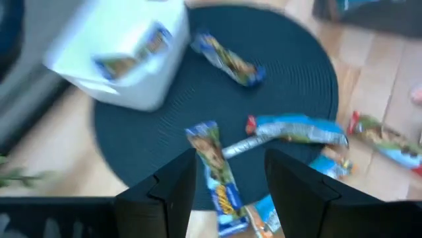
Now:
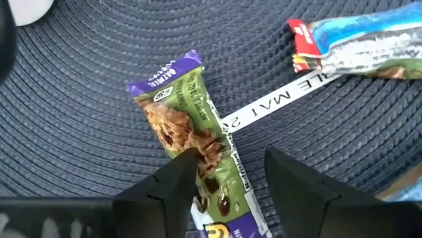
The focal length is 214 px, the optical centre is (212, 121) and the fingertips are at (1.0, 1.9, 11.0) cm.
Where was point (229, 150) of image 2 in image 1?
[226, 161]
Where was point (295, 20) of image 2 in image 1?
[249, 115]
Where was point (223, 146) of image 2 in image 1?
[224, 158]
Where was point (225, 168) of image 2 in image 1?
[222, 166]
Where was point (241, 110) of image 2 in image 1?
[230, 148]
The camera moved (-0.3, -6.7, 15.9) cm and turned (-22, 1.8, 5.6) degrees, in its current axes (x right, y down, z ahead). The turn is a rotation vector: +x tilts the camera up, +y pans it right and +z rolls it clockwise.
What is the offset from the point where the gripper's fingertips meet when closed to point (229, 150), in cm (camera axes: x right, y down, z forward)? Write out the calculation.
In image 1: (226, 161)
Lens distortion: small
With the camera's turn undone = (226, 161) rotated by (22, -1.8, -5.6) degrees = (219, 77)
Shift in y = 77 - 150 = -73 px
Pixels from centre = 77 - 121 = -44 px
Depth = (focal length × move down - pixels from centre × move ahead) / shift = (214 × (-6.7) - (-44) × 15.9) / (-73) = (-1433.8 - (-699.6)) / (-73) = -734.2 / (-73) = 10.1 cm
Right of the camera = (x - centre x) × depth / focal length = (229 - 212) × 10.1 / 214 = 0.8 cm
Down from the camera = (y - centre y) × depth / focal length = (150 - 121) × 10.1 / 214 = 1.4 cm
Offset = (right, down, depth) - fingertips = (0.8, 1.4, 10.1) - (1.0, 1.9, 11.0) = (-0.2, -0.5, -0.9) cm
Is that point where the fingertips would close? yes
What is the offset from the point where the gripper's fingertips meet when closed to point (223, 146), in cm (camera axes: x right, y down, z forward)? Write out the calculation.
In image 1: (224, 158)
Lens distortion: small
With the camera's turn undone = (224, 158) rotated by (22, -1.8, -5.6) degrees = (217, 74)
Shift in y = 74 - 146 = -72 px
Pixels from centre = 74 - 121 = -47 px
Depth = (focal length × move down - pixels from centre × move ahead) / shift = (214 × (-6.7) - (-47) × 15.9) / (-72) = (-1433.8 - (-747.3)) / (-72) = -686.5 / (-72) = 9.5 cm
Right of the camera = (x - centre x) × depth / focal length = (223 - 212) × 9.5 / 214 = 0.5 cm
Down from the camera = (y - centre y) × depth / focal length = (146 - 121) × 9.5 / 214 = 1.1 cm
Offset = (right, down, depth) - fingertips = (0.5, 1.1, 9.5) - (1.0, 1.9, 11.0) = (-0.5, -0.8, -1.5) cm
Is that point where the fingertips would close? maybe
